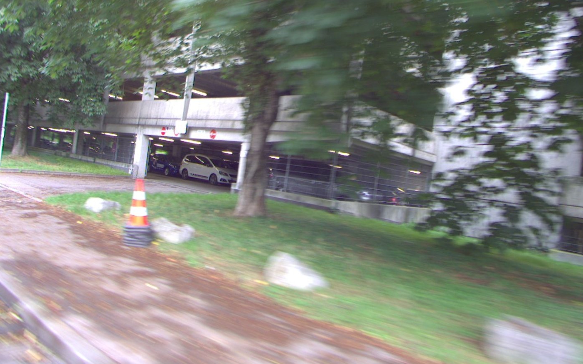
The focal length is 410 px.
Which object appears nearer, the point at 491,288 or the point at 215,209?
the point at 491,288

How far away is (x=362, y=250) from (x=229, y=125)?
30.6ft

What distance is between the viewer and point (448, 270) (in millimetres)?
7314

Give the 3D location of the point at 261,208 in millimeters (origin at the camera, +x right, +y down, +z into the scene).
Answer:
(-681, 575, 9230)

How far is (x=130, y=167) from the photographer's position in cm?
2033

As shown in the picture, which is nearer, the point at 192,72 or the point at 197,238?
the point at 197,238

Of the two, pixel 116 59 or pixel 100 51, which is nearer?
pixel 100 51

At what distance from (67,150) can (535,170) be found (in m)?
26.8

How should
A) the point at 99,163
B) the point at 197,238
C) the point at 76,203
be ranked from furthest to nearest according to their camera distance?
the point at 99,163 > the point at 76,203 > the point at 197,238

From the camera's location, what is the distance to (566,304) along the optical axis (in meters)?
5.79

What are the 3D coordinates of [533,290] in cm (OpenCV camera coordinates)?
(363, 158, 638)

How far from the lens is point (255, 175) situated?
915cm

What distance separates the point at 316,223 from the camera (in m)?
9.58

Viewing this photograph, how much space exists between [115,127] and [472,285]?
20593 mm

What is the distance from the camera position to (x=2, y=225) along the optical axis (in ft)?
22.2

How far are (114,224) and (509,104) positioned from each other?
334 inches

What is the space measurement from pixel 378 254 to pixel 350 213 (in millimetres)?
5597

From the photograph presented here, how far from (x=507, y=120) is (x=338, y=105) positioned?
13.3ft

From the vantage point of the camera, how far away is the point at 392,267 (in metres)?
6.99

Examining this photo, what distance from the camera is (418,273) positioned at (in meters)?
6.92

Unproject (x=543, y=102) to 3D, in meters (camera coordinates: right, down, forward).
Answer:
(4.33, -1.31, 7.30)

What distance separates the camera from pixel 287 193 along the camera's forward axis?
13615 mm

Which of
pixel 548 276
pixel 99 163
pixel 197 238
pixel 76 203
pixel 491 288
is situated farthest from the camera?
pixel 99 163
